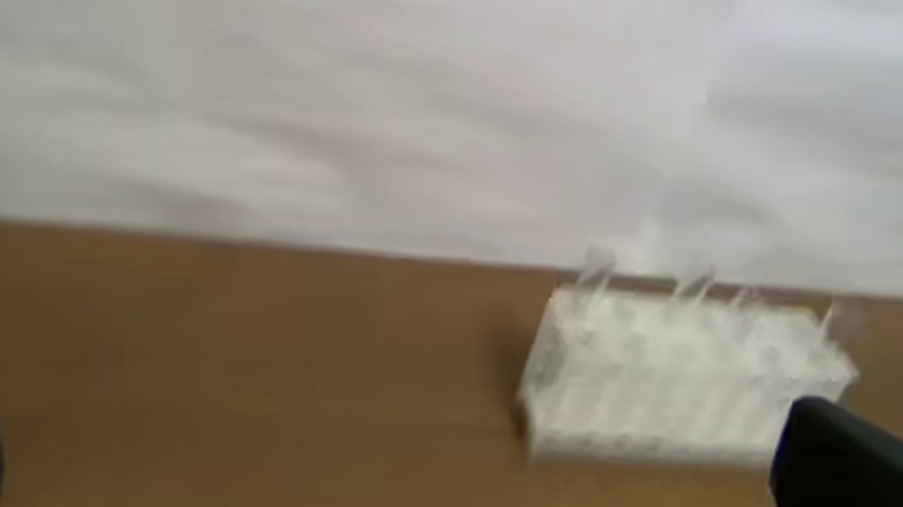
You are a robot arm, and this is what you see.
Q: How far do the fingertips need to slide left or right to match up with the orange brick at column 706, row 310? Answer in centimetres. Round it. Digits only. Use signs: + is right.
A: orange brick not found
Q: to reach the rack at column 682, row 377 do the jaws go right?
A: yes
